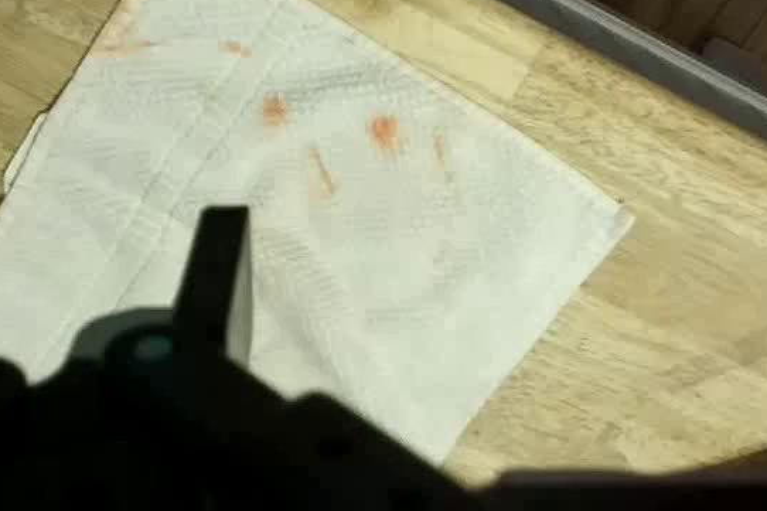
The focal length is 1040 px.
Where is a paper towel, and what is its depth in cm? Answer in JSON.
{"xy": [435, 232], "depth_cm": 53.0}
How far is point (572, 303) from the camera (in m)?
0.55
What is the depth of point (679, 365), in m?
0.56
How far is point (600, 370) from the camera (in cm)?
56.4
